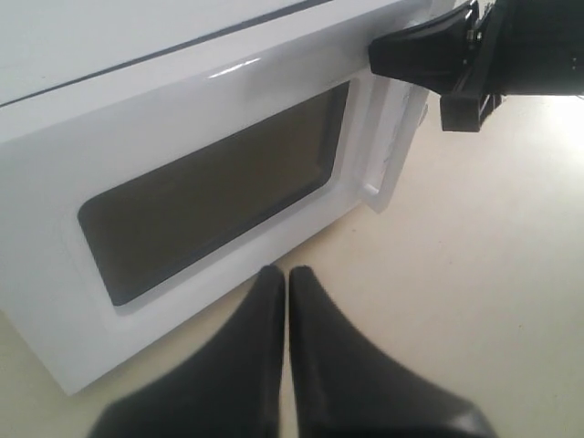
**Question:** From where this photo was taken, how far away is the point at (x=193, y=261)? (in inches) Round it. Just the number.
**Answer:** 15

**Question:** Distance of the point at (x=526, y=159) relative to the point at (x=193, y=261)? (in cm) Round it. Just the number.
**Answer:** 48

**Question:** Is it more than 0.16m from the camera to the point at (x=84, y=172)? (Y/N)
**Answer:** Y.

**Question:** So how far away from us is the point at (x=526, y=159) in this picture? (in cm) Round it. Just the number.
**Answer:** 62

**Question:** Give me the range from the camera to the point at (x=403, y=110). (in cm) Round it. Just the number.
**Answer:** 41

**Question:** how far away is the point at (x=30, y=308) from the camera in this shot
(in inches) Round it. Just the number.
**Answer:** 10

